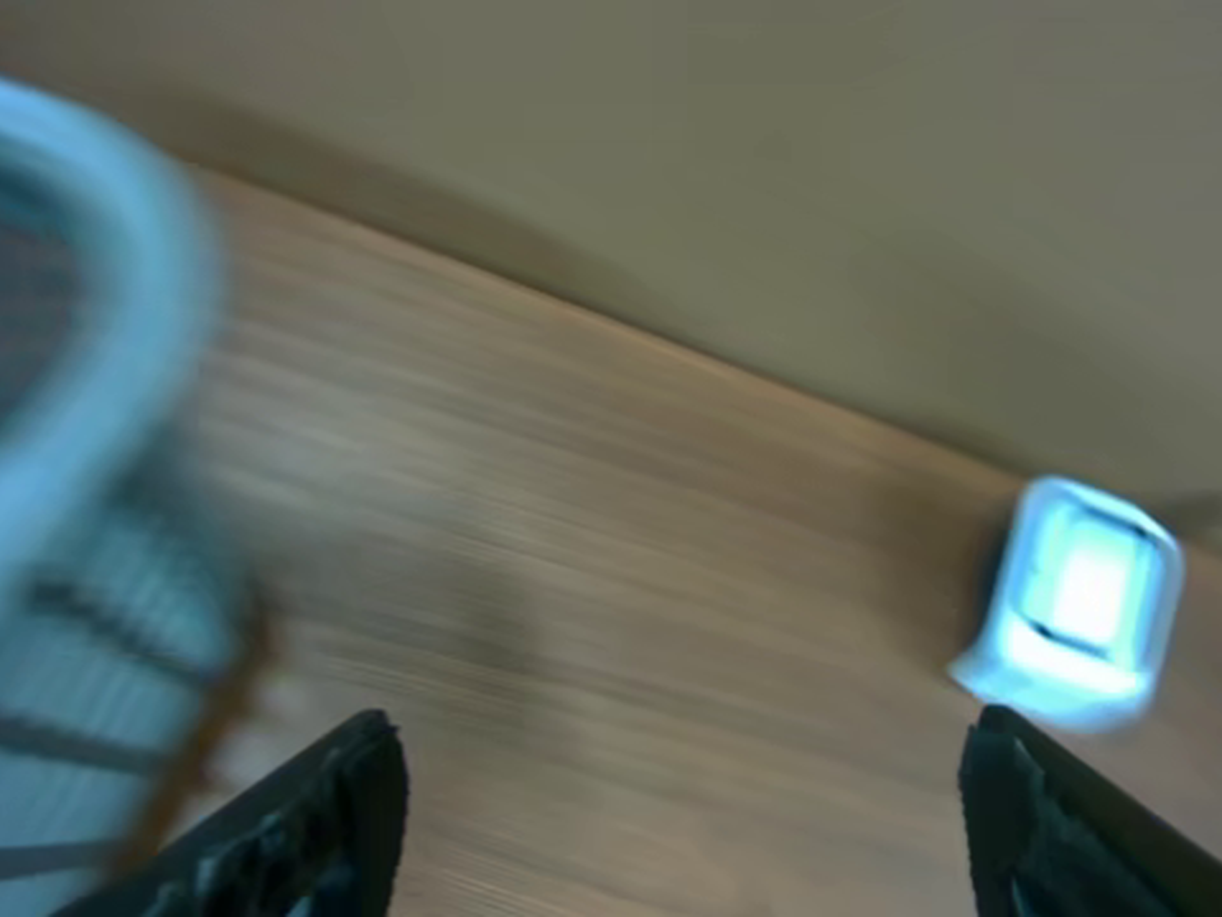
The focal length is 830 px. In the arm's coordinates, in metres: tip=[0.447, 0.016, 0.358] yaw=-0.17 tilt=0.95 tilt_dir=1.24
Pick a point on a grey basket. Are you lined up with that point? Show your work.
Grey basket: pixel (39, 638)
Going straight down, the gripper lands at: (527, 851)
Error right in the image ≈ -0.147 m
Error up in the image ≈ 0.045 m
Image right, in the arm's axes = (cos(yaw), sin(yaw)) = (cos(-0.17), sin(-0.17)) = (0.986, -0.169)
Image up, in the arm's axes = (-sin(yaw), cos(yaw)) = (0.169, 0.986)
Move = error right × image right + error up × image up = -0.147 × (0.986, -0.169) + 0.045 × (0.169, 0.986) = (-0.137, 0.069) m
New position = tip + move = (0.447, 0.016) + (-0.137, 0.069) = (0.310, 0.085) m
Length of the move = √((-0.137)² + 0.069²) = 0.153 m
Lined up (within 0.02 m)? 0.153 ≥ 0.02, so no
